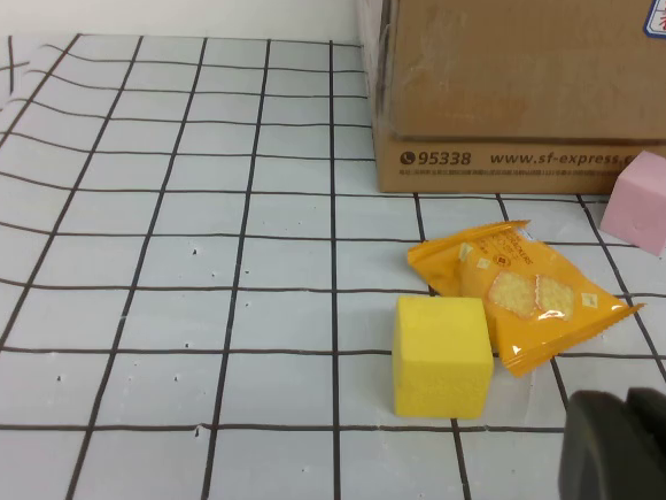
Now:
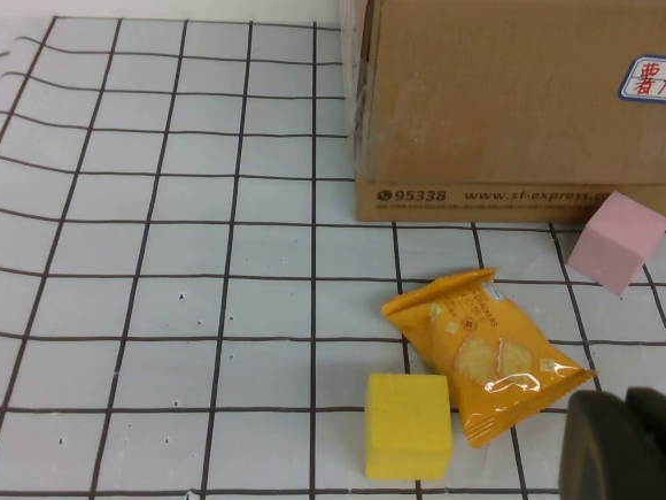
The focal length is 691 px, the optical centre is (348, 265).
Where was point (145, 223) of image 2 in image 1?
[159, 192]
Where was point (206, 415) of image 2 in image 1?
[219, 356]
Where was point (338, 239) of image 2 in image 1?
[358, 207]
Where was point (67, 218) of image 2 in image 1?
[79, 188]
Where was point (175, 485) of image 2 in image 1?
[183, 420]
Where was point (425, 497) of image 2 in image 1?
[463, 435]
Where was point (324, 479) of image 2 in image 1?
[349, 417]
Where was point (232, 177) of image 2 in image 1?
[249, 156]
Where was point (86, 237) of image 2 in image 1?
[99, 203]
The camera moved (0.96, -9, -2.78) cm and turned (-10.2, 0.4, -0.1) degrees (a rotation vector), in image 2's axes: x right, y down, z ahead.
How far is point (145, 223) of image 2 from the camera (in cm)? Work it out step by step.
In image 1: (159, 192)
Lens distortion: small
Without the rotation = (159, 192) rotated by (10.2, -0.4, 0.1) degrees = (147, 63)
Shift in y = 63 - 223 = -160 px
Pixels from centre = 63 - 265 = -202 px
Depth = (focal length · move down - pixels from centre · move ahead) / shift = (691 · (-9) - (-202) · (-2.78)) / (-160) = (-6219 - 561.56) / (-160) = -6780.56 / (-160) = 42.4 cm
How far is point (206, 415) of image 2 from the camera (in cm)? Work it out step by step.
In image 1: (219, 356)
Lens distortion: small
Without the rotation = (219, 356) rotated by (10.2, -0.4, 0.1) degrees = (215, 232)
Shift in y = 232 - 415 = -183 px
Pixels from centre = 232 - 265 = -33 px
Depth = (focal length · move down - pixels from centre · move ahead) / shift = (691 · (-9) - (-33) · (-2.78)) / (-183) = (-6219 - 91.74) / (-183) = -6310.74 / (-183) = 34.5 cm
